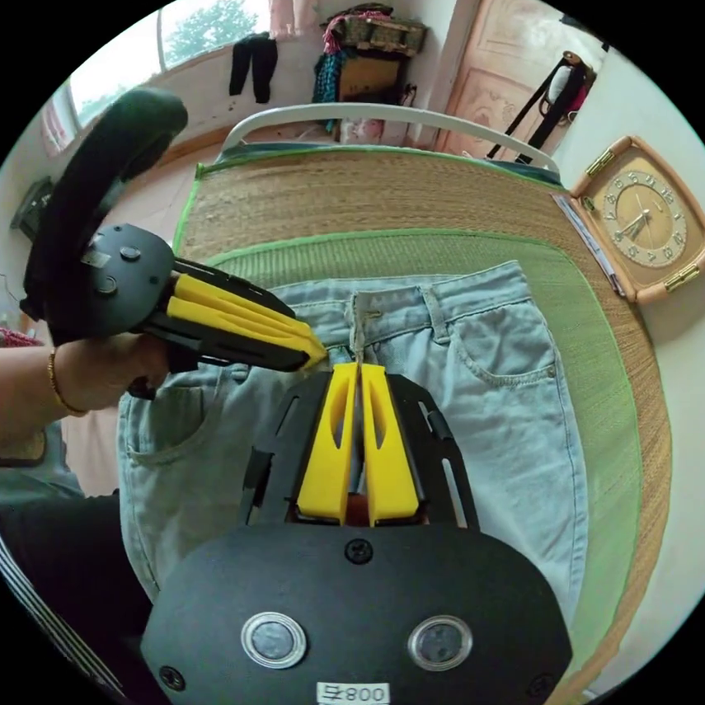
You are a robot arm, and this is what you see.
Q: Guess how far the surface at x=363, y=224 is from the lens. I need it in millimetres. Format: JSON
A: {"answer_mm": 300}
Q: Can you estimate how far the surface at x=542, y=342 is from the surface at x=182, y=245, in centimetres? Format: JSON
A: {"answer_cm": 49.0}
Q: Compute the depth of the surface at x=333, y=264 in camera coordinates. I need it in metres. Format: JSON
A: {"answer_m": 0.263}
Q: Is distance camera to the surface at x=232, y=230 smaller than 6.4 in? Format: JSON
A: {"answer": false}
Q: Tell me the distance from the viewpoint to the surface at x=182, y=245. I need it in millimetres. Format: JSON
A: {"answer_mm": 268}
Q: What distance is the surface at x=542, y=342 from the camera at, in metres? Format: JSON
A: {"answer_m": 0.207}
